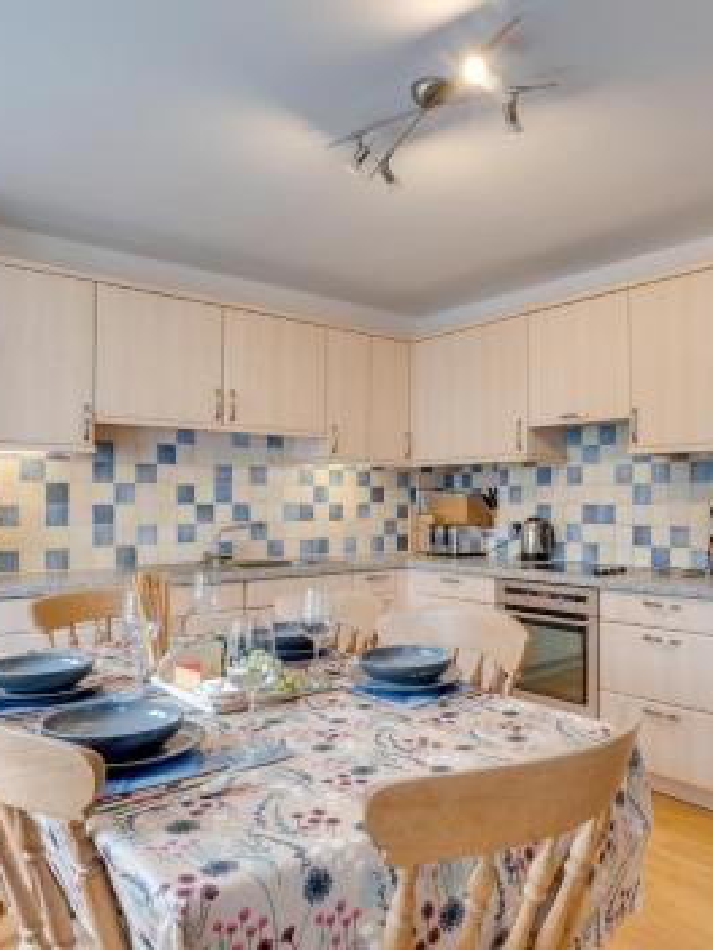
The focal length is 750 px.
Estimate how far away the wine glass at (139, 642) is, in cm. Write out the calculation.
Opposite edges: (138, 594), (135, 683)
True size ≈ 20.5 cm
Size in the image = √((138 - 135)² + (683 - 594)²) = 89 px
Distance from the camera = focal length × true size / size in the image = 750 × 20.5 / 89 = 172.8 cm
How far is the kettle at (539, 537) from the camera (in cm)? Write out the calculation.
Opposite edges: (536, 517), (536, 562)
True size ≈ 24.6 cm
Size in the image = 562 - 517 = 45 px
Distance from the camera = focal length × true size / size in the image = 750 × 24.6 / 45 = 410.0 cm
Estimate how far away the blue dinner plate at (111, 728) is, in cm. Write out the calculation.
Opposite edges: (40, 728), (183, 722)
True size ≈ 24.0 cm
Size in the image = √((183 - 40)² + (728 - 722)²) = 143 px
Distance from the camera = focal length × true size / size in the image = 750 × 24.0 / 143 = 125.9 cm
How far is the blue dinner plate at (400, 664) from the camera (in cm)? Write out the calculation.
Opposite edges: (359, 664), (451, 664)
True size ≈ 20.0 cm
Size in the image = 451 - 359 = 92 px
Distance from the camera = focal length × true size / size in the image = 750 × 20.0 / 92 = 163.0 cm
